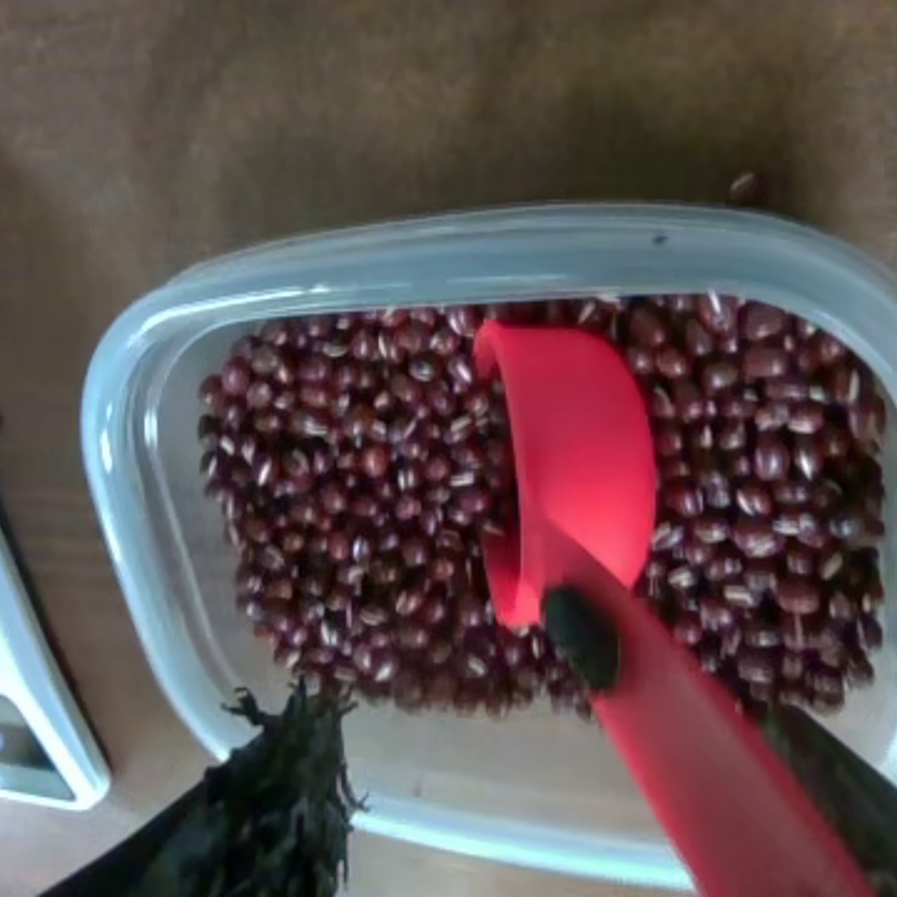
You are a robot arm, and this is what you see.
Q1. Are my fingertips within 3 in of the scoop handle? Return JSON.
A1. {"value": true}

